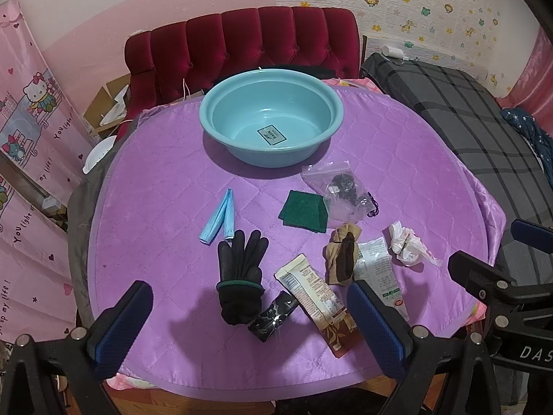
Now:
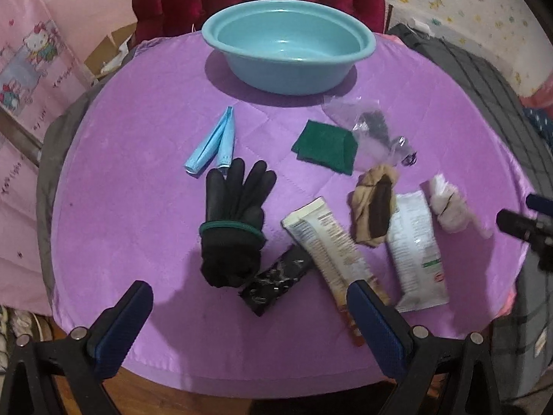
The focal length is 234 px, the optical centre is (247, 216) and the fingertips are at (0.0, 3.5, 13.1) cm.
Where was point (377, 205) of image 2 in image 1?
[342, 256]
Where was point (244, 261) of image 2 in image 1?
[251, 306]
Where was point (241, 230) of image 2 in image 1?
[247, 286]
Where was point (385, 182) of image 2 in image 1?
[349, 238]
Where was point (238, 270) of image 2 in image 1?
[247, 312]
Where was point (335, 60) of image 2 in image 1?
[307, 144]
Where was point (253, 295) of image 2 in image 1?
[258, 328]
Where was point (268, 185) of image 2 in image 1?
[263, 249]
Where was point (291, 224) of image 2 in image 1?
[281, 276]
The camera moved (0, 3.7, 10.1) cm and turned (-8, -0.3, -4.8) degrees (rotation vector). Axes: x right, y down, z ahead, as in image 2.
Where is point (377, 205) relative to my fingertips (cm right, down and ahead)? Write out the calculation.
In image 1: (342, 256)
Lens distortion: too large to triangulate
Depth by eye ≈ 21.1 cm
Right of the camera ≈ 13.1 cm
Down from the camera ≈ -1.1 cm
From the fingertips = (right, down, depth) − fingertips = (13.1, -1.1, 21.1) − (0.0, 3.5, 13.1) = (13.1, -4.6, 8.0) cm
Is that point where the fingertips would close? no
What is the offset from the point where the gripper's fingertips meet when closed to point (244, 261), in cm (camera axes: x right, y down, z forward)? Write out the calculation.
In image 1: (251, 306)
Lens distortion: small
With the camera's turn undone = (251, 306) rotated by (8, 0.3, 4.8) degrees = (246, 270)
Shift in y = 270 − 261 = 9 px, too small to triangulate
Depth by eye ≈ 20.5 cm
Right of the camera = (x − centre x) × depth / focal length = (244 − 247) × 20.5 / 234 = -0.3 cm
Down from the camera = (y − centre y) × depth / focal length = (261 − 216) × 20.5 / 234 = 3.9 cm
From the fingertips = (right, down, depth) − fingertips = (-0.3, 3.9, 20.5) − (0.0, 3.5, 13.1) = (-0.3, 0.4, 7.4) cm
Is that point where the fingertips would close? no
